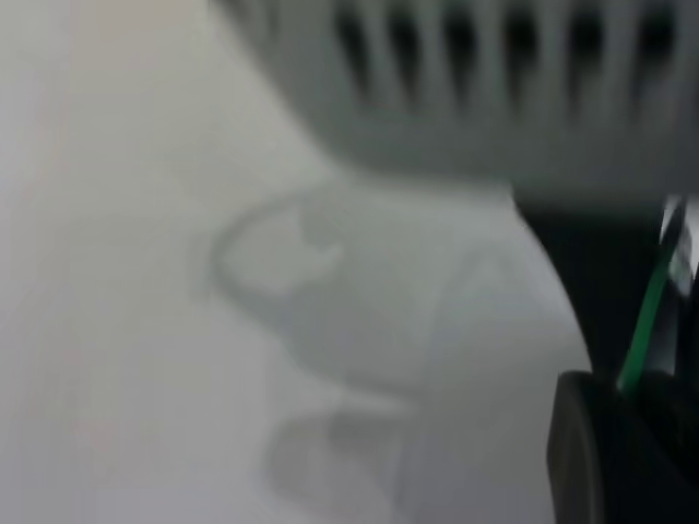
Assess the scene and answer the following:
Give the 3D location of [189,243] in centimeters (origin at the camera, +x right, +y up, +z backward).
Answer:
(-6.4, 1.0, -25.7)

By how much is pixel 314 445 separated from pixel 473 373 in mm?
62

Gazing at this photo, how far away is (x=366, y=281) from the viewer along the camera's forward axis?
25.1cm

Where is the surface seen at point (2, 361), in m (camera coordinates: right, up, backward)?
(-0.129, -0.033, -0.245)

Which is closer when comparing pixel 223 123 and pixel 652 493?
pixel 652 493

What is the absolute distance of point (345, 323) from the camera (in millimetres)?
247

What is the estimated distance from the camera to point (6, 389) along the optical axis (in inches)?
9.55

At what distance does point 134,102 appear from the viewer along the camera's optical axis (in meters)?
0.275

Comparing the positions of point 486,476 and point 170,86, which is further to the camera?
point 170,86

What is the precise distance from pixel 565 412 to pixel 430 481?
125mm

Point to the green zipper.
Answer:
(651, 317)

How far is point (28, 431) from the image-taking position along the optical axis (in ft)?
0.780

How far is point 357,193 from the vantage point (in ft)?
0.853

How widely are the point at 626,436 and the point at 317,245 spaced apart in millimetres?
167

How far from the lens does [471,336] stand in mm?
244

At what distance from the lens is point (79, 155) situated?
0.269 meters

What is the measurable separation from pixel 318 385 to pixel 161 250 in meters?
0.080
